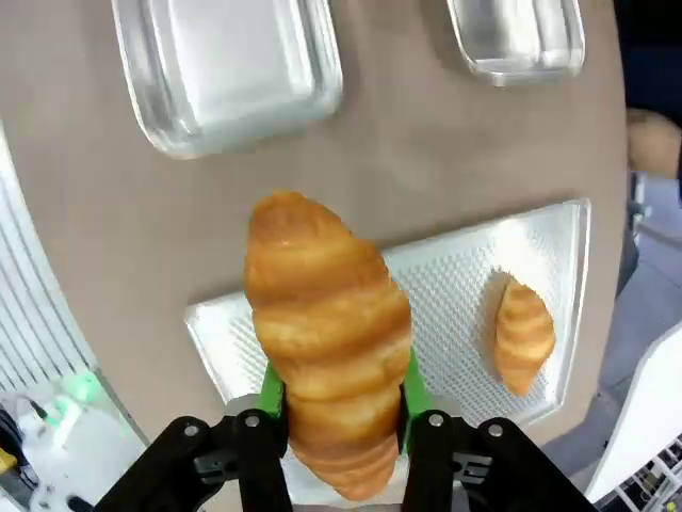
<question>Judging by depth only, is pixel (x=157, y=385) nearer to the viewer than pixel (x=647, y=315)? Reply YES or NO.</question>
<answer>YES</answer>
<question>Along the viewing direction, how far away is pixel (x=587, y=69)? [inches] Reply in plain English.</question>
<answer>Approximately 11.7 in.</answer>
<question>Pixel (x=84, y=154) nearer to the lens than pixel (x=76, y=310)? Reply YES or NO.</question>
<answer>YES</answer>
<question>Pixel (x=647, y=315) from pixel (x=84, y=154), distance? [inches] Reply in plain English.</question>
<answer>approx 104.1 in</answer>
